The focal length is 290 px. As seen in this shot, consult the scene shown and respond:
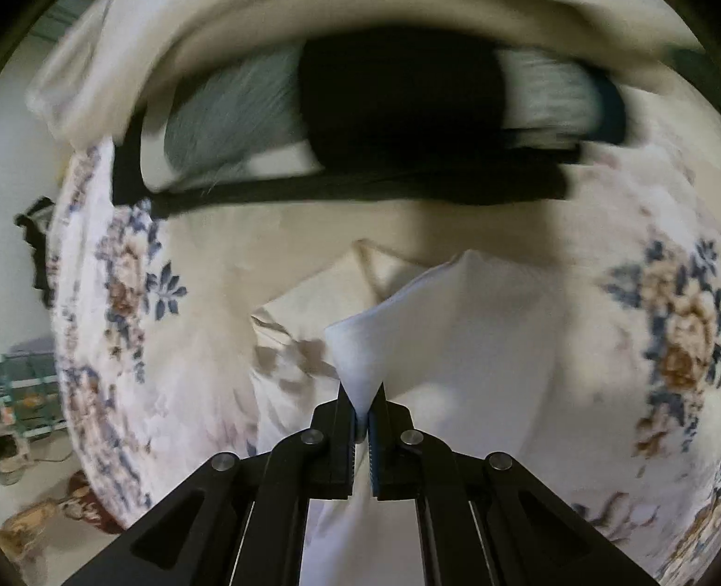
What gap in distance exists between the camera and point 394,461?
0.066 metres

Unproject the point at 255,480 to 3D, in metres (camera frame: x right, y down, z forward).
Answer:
(-0.027, 0.048, 0.059)

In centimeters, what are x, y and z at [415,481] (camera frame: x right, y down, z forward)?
(1.4, 4.7, 6.0)

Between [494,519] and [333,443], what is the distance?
49 millimetres

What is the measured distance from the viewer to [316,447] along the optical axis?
0.225 feet

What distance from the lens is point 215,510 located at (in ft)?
0.140

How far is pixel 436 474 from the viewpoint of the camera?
0.185 feet

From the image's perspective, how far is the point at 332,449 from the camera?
71mm

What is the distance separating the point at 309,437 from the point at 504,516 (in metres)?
0.056

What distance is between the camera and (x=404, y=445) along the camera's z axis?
0.224 feet

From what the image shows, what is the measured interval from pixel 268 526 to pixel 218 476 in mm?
21

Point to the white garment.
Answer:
(465, 344)

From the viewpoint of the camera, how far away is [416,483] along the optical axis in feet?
0.195

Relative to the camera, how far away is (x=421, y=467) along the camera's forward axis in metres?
0.061
